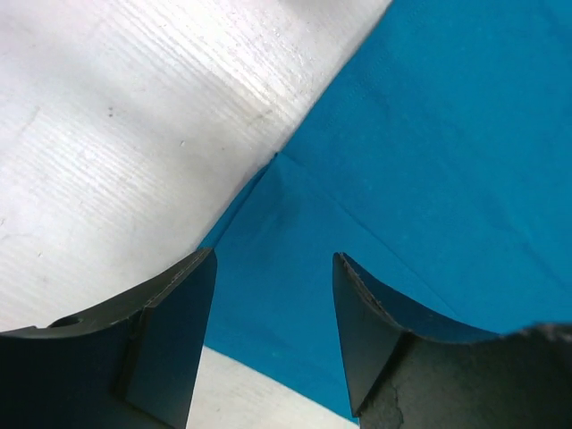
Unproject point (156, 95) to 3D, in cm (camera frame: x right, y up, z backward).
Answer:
(-6.7, 6.5, -18.3)

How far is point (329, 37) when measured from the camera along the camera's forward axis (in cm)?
19.4

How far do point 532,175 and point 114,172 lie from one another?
0.931 feet

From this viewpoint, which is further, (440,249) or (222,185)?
(440,249)

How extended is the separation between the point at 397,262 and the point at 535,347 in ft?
0.751

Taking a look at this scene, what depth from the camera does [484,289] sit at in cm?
28.3

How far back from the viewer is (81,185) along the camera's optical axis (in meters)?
0.189

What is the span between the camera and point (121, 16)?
169 millimetres

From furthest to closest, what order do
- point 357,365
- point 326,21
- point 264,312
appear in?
point 264,312, point 326,21, point 357,365

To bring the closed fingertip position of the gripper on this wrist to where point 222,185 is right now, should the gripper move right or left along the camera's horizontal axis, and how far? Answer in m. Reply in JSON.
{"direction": "left", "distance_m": 0.031}

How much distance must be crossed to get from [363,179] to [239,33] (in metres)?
0.112

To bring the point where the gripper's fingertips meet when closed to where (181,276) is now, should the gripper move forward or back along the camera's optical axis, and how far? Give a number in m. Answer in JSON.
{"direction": "back", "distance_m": 0.041}

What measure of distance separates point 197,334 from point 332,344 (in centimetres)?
16.7

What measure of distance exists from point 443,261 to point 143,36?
244mm

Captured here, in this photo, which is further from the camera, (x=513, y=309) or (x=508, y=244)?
(x=513, y=309)

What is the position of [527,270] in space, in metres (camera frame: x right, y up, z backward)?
(0.202, -0.043, -0.288)

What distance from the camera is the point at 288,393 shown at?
0.271m

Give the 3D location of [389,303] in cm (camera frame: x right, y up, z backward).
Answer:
(2.7, -2.2, -8.9)

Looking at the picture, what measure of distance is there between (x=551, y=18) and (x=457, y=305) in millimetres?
208

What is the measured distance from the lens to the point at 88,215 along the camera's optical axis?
0.195 metres

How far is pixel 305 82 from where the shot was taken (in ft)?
0.652

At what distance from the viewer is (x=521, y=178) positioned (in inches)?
10.04

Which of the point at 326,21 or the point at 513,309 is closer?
the point at 326,21

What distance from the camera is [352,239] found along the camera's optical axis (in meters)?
0.239

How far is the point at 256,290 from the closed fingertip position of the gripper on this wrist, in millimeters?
91

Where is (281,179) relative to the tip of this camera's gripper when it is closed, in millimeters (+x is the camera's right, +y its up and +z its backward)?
(3, 41, -64)

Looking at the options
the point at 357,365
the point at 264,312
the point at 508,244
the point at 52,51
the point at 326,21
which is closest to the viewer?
the point at 357,365
